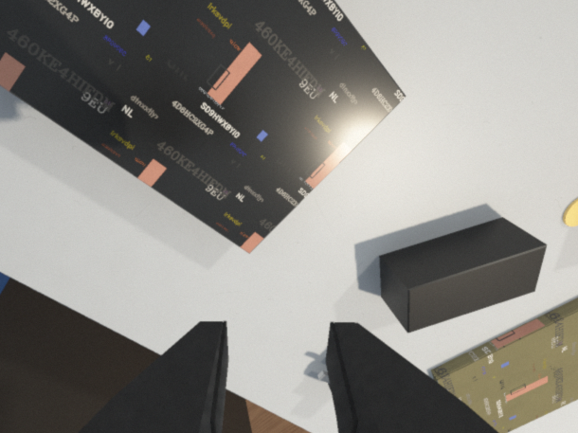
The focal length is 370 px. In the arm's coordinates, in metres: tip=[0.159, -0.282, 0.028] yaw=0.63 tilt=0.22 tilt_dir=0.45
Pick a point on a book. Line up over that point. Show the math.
Book: pixel (561, 352)
Where the gripper would land: (230, 197)
Error right in the image ≈ 0.298 m
Error up in the image ≈ -0.194 m
Image right, in the arm's axes = (cos(yaw), sin(yaw)) = (cos(0.63), sin(0.63)) = (0.808, 0.589)
Image up, in the arm's axes = (-sin(yaw), cos(yaw)) = (-0.589, 0.808)
Move = error right × image right + error up × image up = 0.298 × (0.808, 0.589) + (-0.194) × (-0.589, 0.808) = (0.355, 0.019) m
Target = tip + move = (0.159, -0.282) + (0.355, 0.019) = (0.514, -0.263) m
Length of the move = √(0.355² + 0.019²) = 0.356 m
Lined up before the move (within 0.02 m)? 0.356 ≥ 0.02, so no
